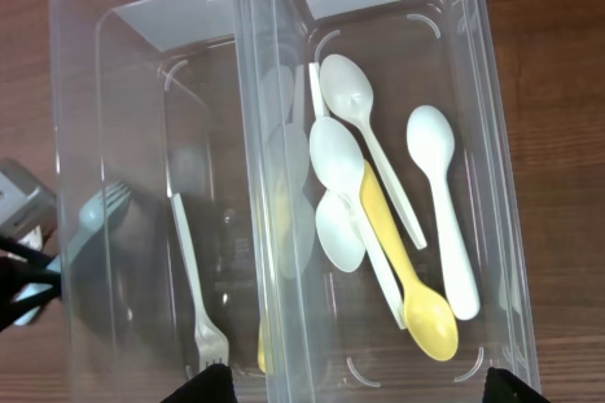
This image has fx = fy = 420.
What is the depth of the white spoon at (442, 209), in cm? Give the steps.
Real span ≈ 15.7 cm
Opposite edges: (425, 105), (460, 318)
Span in the image = √((460 - 425)² + (318 - 105)²) = 216 px
Depth = focal length × real span / span in the image = 420 × 15.7 / 216 = 30.5 cm
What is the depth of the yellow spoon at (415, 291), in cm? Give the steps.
Real span ≈ 13.7 cm
Opposite edges: (362, 184), (449, 358)
Span in the image = √((449 - 362)² + (358 - 184)²) = 195 px
Depth = focal length × real span / span in the image = 420 × 13.7 / 195 = 29.5 cm
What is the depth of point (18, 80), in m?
0.391
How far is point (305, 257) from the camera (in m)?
0.324
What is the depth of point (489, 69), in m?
0.316
